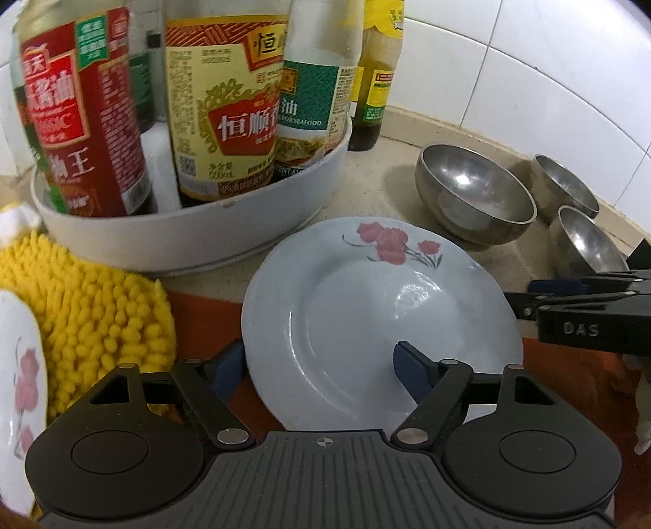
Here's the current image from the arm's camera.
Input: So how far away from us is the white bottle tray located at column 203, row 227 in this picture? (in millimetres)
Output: That's 153 mm.
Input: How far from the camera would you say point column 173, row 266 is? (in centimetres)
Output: Depth: 16.7 cm.
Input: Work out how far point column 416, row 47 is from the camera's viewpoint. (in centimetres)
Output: 27.5 cm, roughly.
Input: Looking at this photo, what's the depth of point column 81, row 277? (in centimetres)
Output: Close to 14.6 cm.
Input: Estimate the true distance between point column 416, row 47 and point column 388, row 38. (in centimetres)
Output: It comes to 8.7 cm.
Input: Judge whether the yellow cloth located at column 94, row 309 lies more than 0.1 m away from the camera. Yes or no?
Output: yes
